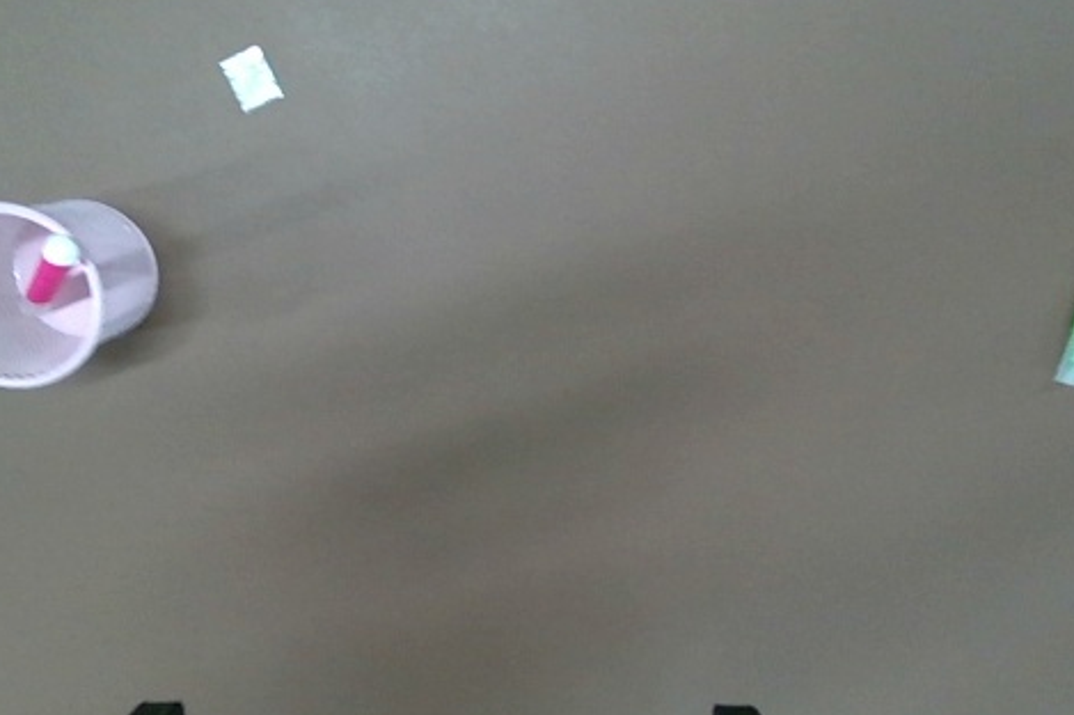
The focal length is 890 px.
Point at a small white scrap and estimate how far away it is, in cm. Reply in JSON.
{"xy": [250, 81], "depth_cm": 49.7}
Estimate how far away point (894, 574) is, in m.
0.609
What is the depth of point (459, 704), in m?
0.610
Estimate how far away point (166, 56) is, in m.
0.490
